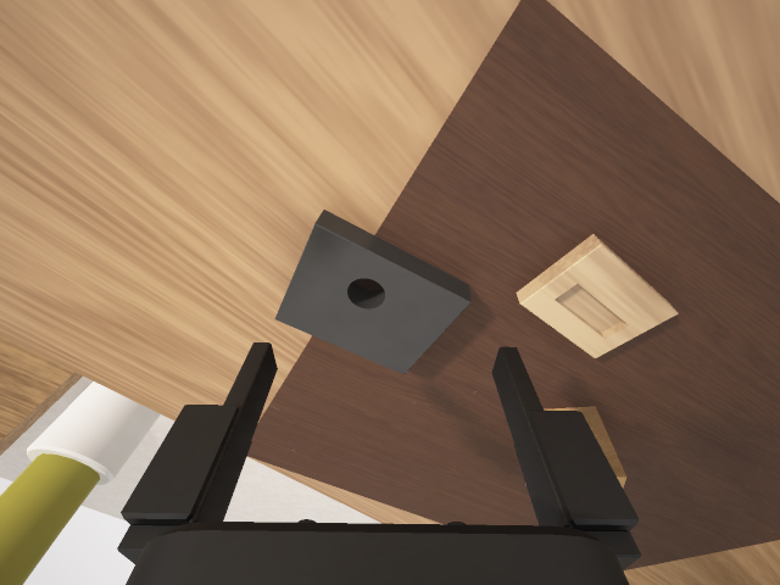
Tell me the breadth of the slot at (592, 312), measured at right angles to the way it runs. 1.4 cm.
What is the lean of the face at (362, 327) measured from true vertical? 90°.
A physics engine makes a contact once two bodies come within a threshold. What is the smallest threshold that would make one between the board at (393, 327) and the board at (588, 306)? 2.8 cm.
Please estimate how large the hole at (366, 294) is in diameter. 2.1 cm.
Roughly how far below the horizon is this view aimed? 52°.
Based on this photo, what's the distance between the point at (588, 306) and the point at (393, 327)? 10.8 cm.
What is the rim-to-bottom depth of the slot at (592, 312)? 0.5 cm.
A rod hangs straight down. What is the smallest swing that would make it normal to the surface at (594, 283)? 0°.
